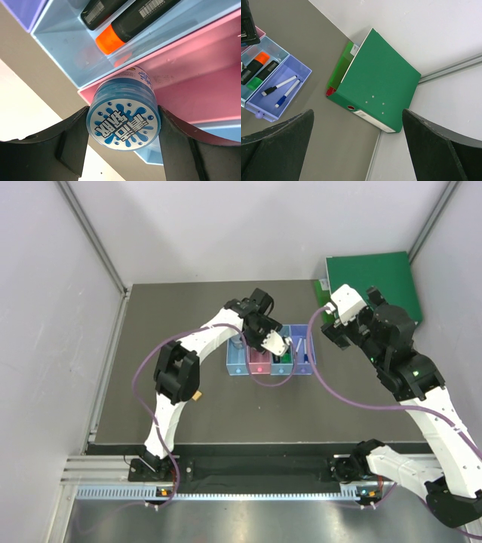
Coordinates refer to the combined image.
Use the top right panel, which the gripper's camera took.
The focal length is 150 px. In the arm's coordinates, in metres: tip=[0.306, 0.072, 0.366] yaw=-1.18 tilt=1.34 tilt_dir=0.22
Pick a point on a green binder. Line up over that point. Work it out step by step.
Green binder: pixel (380, 83)
Going straight down, the gripper lands at: (281, 138)
Error right in the picture ≈ 0.275 m
Error up in the picture ≈ 0.210 m
Picture right, in the arm's axes = (cos(yaw), sin(yaw)) = (cos(-1.18), sin(-1.18)) = (0.381, -0.925)
Picture up, in the arm's axes = (-sin(yaw), cos(yaw)) = (0.925, 0.381)
Move = error right · picture right + error up · picture up = 0.275 · (0.381, -0.925) + 0.210 · (0.925, 0.381) = (0.299, -0.174) m
Target = tip + move = (0.306, 0.072) + (0.299, -0.174) = (0.605, -0.102) m
Distance to move = √(0.299² + (-0.174)²) = 0.346 m
Lined up to begin with (within 0.02 m)? 0.346 ≥ 0.02, so no
